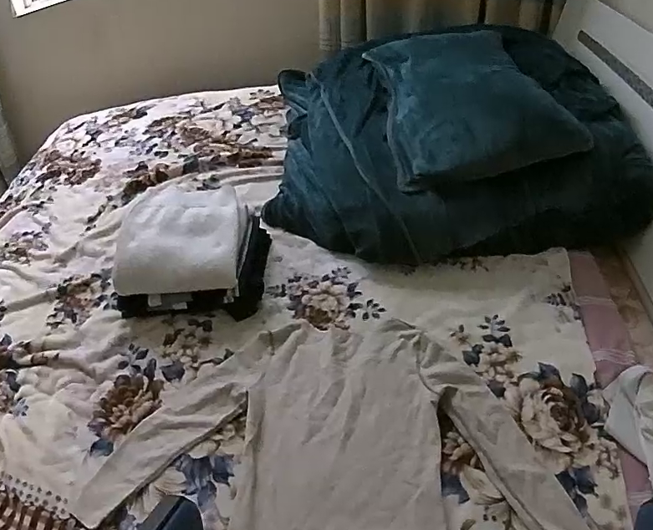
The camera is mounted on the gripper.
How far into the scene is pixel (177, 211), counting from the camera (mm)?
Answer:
965 mm
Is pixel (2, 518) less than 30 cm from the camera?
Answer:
No
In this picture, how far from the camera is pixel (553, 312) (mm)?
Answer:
883 mm
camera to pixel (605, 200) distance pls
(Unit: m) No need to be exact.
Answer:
0.94 m
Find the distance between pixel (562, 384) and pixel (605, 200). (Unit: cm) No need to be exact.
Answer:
42 cm
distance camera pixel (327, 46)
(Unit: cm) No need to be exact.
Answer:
176 cm
